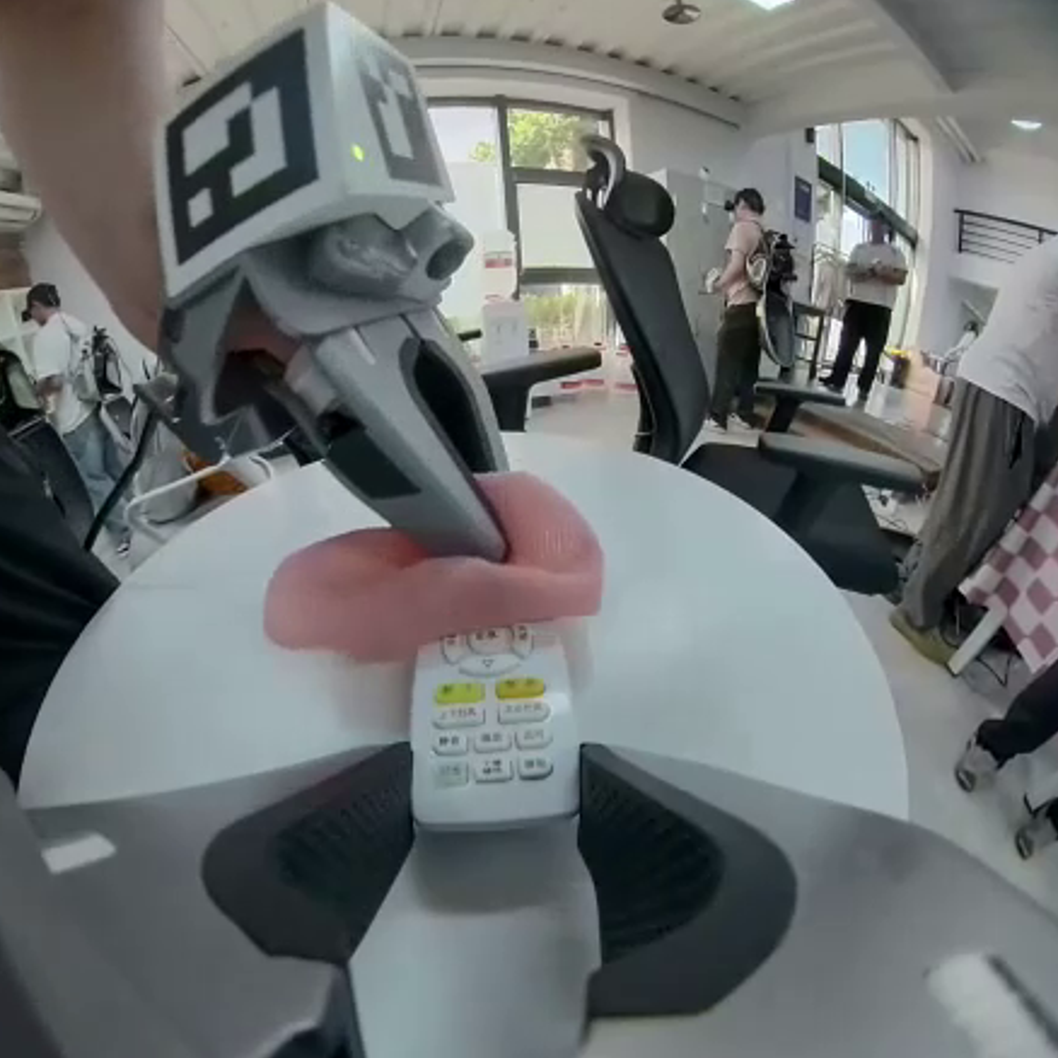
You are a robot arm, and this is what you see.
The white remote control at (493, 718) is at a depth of 10.0 centimetres.
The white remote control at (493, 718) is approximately 4.7 centimetres in width.
